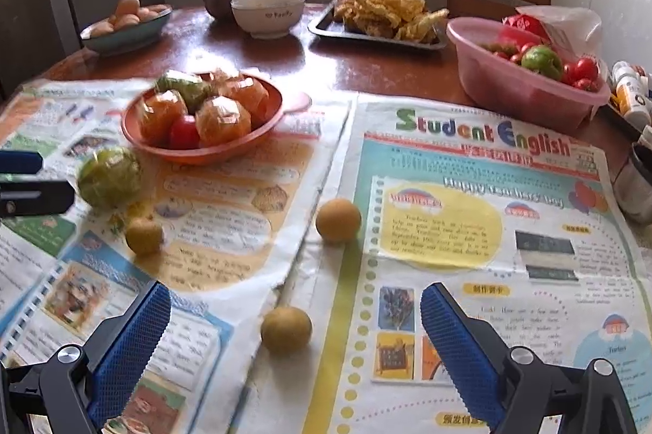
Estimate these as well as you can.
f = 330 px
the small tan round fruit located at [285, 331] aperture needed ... 0.023 meters
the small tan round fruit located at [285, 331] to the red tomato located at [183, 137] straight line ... 0.169 meters
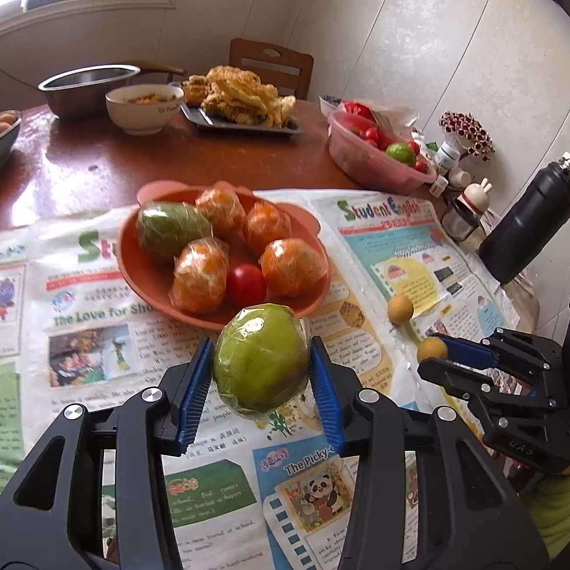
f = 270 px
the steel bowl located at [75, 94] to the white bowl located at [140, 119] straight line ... 0.143 meters
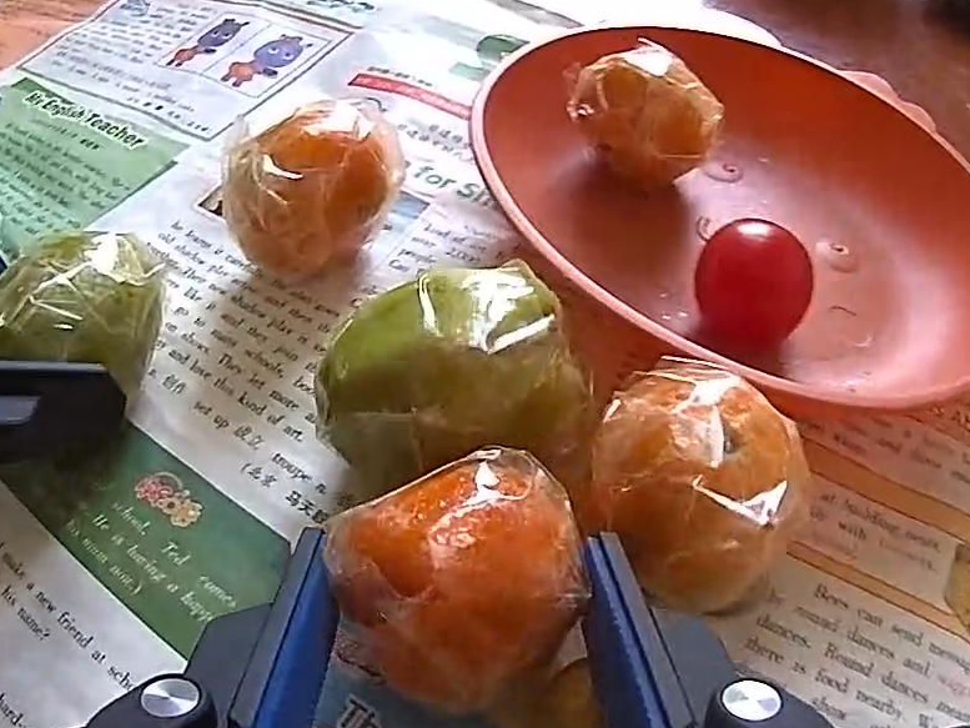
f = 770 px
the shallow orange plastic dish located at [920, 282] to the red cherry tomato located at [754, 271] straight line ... 0.062 meters
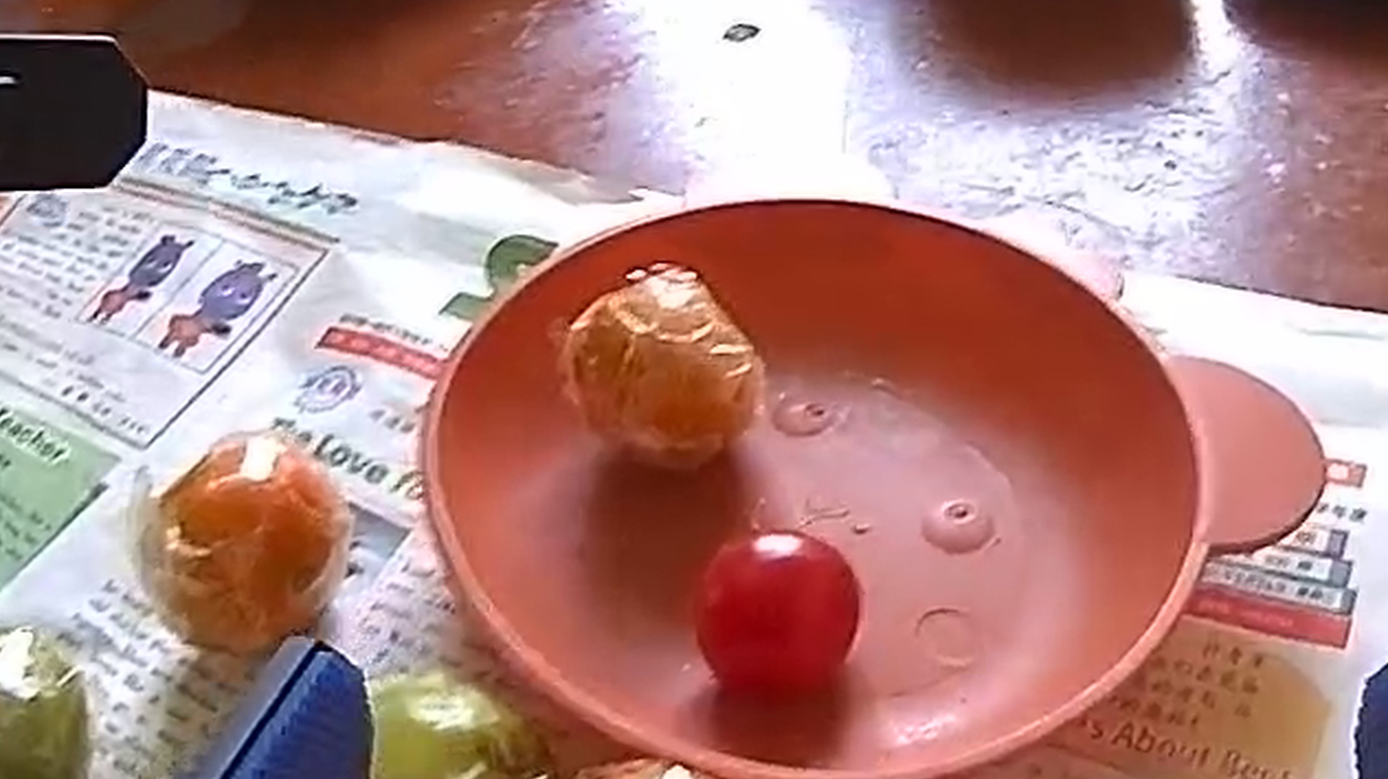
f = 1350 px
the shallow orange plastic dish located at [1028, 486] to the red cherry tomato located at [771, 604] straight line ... 0.064 meters
